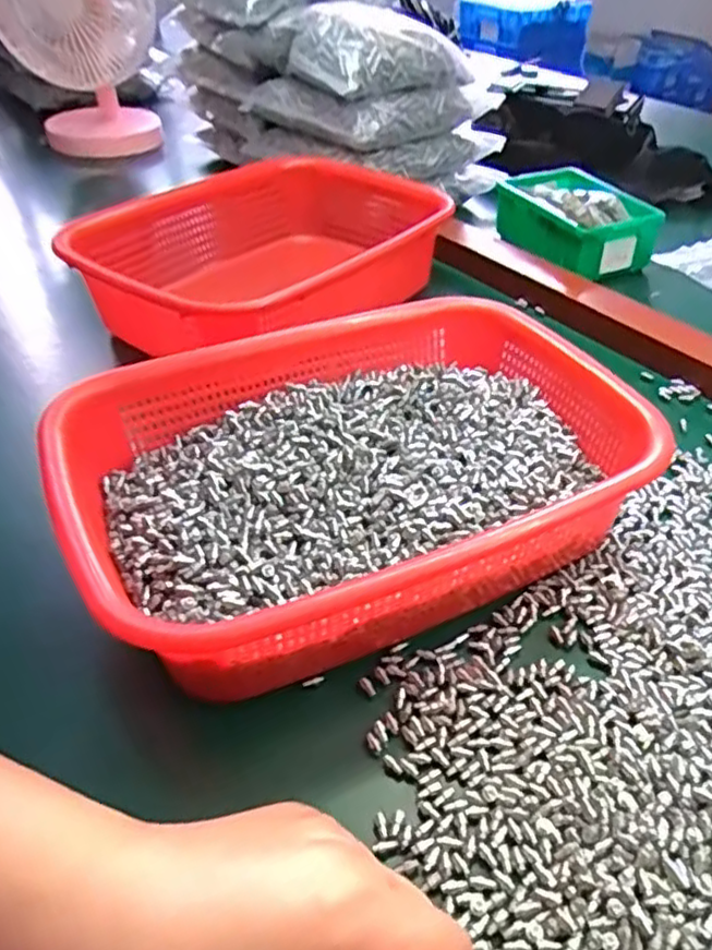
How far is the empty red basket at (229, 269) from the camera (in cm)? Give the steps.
Edge pixels: (86, 287), (455, 204)
True size ≈ 31.4 cm
Size in the image = sqrt((455 - 86)^2 + (287 - 204)^2) = 378 px
Focal length ≈ 710 px
Distance = focal length * true size / size in the image = 710 * 31.4 / 378 = 59.0 cm
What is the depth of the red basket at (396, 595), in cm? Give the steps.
Edge pixels: (75, 587), (644, 398)
True size ≈ 32.4 cm
Size in the image = sqrt((644 - 75)^2 + (587 - 398)^2) = 600 px
Distance = focal length * true size / size in the image = 710 * 32.4 / 600 = 38.3 cm
